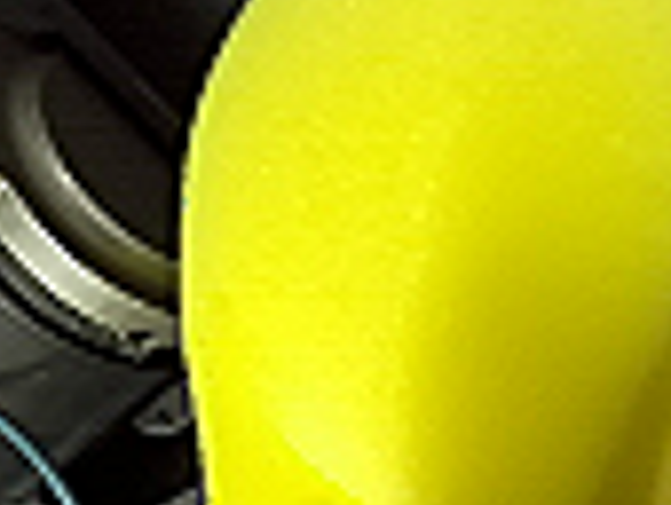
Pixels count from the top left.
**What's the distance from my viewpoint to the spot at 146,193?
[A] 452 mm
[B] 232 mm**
B

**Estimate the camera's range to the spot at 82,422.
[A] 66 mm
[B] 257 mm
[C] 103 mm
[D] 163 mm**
B

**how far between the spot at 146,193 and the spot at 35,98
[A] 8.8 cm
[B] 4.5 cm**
B

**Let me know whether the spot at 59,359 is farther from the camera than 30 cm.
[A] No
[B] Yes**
A

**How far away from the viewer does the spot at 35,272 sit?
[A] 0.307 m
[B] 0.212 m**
B

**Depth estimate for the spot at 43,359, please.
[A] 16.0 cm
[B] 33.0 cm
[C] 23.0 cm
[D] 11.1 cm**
C

